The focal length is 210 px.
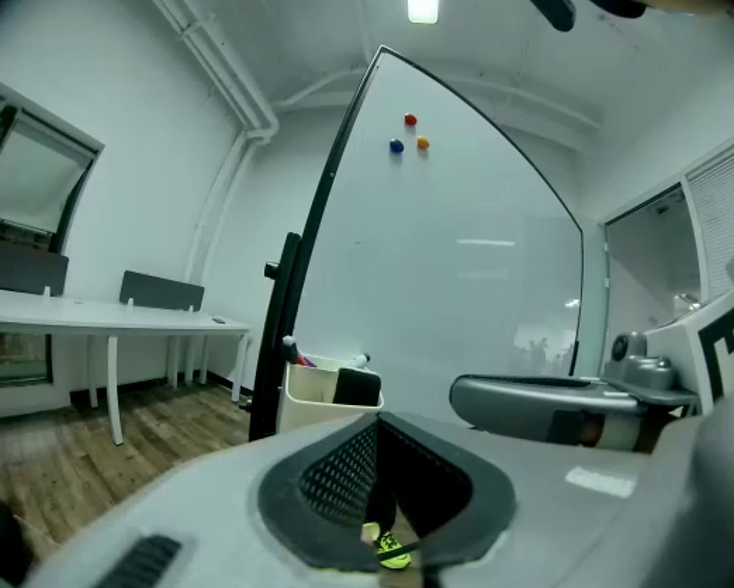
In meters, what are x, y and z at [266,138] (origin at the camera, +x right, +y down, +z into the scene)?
(-1.102, -1.734, 1.964)

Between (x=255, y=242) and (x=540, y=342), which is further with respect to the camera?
(x=255, y=242)

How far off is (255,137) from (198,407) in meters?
2.72

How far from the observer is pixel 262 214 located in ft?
6.49

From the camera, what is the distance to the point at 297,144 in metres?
2.05

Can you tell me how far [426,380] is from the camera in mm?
377

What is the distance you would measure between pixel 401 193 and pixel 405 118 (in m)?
0.18

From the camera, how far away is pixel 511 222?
49.9 cm

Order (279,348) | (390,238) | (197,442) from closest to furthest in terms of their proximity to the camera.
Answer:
(279,348) < (390,238) < (197,442)

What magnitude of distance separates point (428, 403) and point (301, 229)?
6.193 feet

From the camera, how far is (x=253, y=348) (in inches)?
73.41

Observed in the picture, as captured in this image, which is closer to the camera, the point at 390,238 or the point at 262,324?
the point at 390,238

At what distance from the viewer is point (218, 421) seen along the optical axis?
131.3 cm

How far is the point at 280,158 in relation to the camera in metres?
2.05

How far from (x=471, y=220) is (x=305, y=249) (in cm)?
36.0

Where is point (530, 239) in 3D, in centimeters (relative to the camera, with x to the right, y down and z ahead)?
(49.1, -17.2, 54.1)

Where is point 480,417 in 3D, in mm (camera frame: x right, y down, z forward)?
(59, 63, 92)

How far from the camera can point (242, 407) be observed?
10.08 inches

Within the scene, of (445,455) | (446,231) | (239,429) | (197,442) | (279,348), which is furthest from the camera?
(239,429)

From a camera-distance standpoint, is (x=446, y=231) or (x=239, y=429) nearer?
(x=446, y=231)

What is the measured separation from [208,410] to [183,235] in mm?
1569

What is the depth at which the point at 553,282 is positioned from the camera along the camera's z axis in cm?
59.8

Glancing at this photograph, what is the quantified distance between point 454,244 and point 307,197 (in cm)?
191.0
